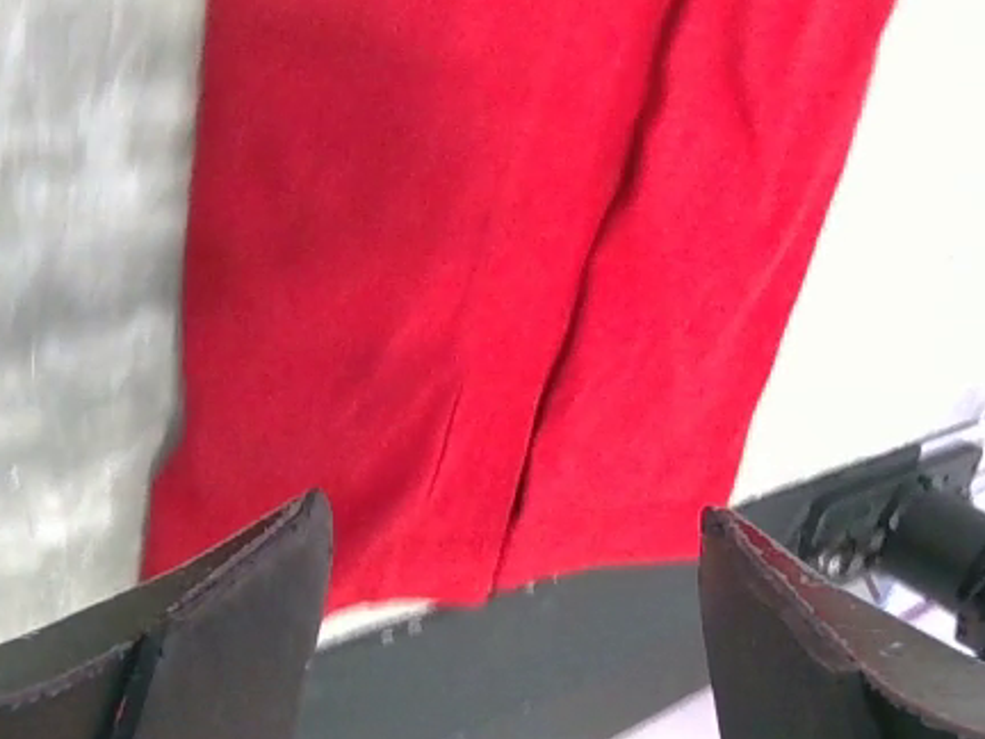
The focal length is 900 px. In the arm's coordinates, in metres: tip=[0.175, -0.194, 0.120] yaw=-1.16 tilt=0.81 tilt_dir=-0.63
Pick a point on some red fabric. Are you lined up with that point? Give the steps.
Red fabric: at (530, 112)
Where the gripper would land if lowered vertically: (237, 326)
Gap right in the image ≈ 0.090 m
Gap up in the image ≈ 0.041 m
Image right, in the arm's axes = (cos(yaw), sin(yaw)) = (cos(-1.16), sin(-1.16)) = (0.399, -0.917)
Image up, in the arm's axes = (-sin(yaw), cos(yaw)) = (0.917, 0.399)
Move = gap right * image right + gap up * image up = 0.090 * (0.399, -0.917) + 0.041 * (0.917, 0.399) = (0.074, -0.066) m
New position = tip + move = (0.175, -0.194) + (0.074, -0.066) = (0.249, -0.260) m
Distance to move = sqrt(0.074^2 + (-0.066)^2) = 0.099 m
Lined up (within 0.02 m)? 0.099 >= 0.02, so no
